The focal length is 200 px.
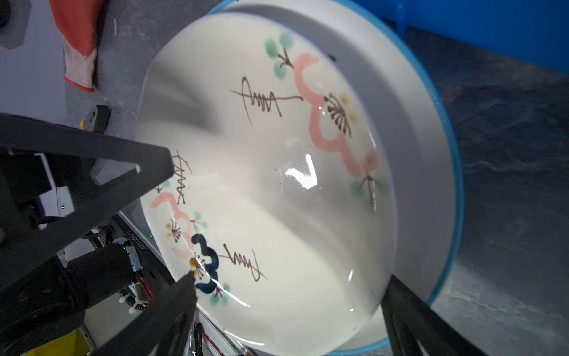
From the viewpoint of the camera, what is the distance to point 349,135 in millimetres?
86

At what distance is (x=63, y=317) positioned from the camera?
8.44 inches

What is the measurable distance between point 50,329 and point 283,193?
0.29 meters

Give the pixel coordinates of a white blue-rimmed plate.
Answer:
(424, 154)

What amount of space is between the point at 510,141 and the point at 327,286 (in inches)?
4.34

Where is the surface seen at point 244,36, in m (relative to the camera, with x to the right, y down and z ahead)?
(-0.021, -0.060, 0.095)

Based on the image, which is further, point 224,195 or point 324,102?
point 224,195

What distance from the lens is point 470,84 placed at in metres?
0.10

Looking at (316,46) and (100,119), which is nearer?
(316,46)

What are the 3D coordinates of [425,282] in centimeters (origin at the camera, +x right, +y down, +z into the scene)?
(5.9, 4.4, 8.5)

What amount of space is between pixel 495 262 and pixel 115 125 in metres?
0.40

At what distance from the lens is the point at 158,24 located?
0.651 feet

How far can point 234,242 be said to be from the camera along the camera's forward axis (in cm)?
15.4

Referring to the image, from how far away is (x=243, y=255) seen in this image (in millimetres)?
150

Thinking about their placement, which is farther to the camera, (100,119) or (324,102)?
(100,119)

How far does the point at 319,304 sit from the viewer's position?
0.11 meters

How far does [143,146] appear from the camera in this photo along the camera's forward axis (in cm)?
10.3
